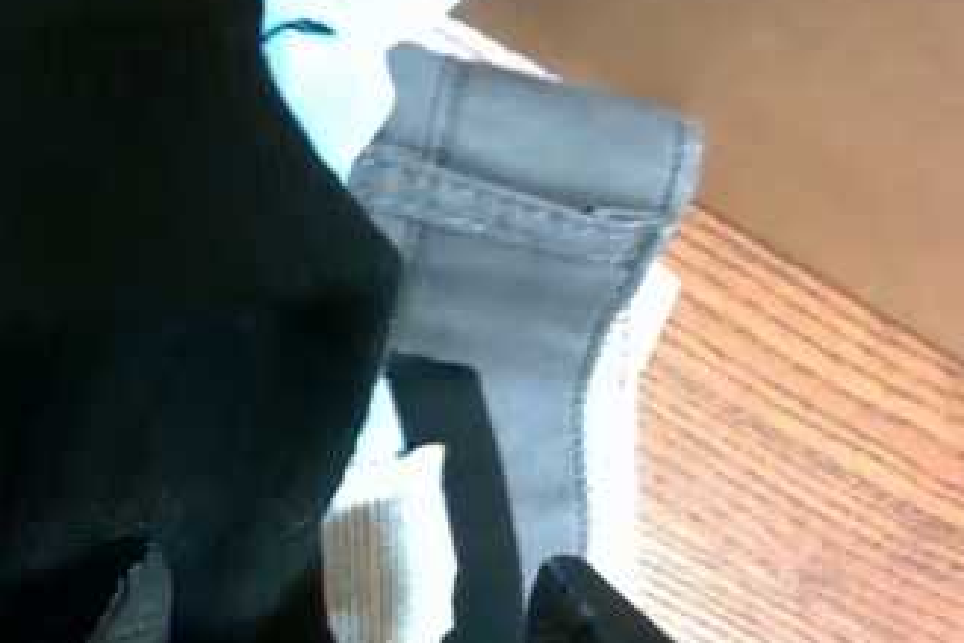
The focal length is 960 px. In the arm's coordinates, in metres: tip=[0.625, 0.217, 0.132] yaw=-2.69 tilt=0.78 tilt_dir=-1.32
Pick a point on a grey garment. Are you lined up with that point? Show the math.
Grey garment: pixel (523, 175)
Where the gripper would land, going straight down: (237, 566)
Gap right in the image ≈ 0.030 m
Gap up in the image ≈ 0.057 m
Image right, in the arm's axes = (cos(yaw), sin(yaw)) = (cos(-2.69), sin(-2.69)) = (-0.900, -0.436)
Image up, in the arm's axes = (-sin(yaw), cos(yaw)) = (0.436, -0.900)
Move = gap right * image right + gap up * image up = 0.030 * (-0.900, -0.436) + 0.057 * (0.436, -0.900) = (-0.002, -0.064) m
New position = tip + move = (0.625, 0.217) + (-0.002, -0.064) = (0.623, 0.153) m
Length of the move = sqrt((-0.002)^2 + (-0.064)^2) = 0.064 m
Lined up (within 0.02 m)? 0.064 >= 0.02, so no
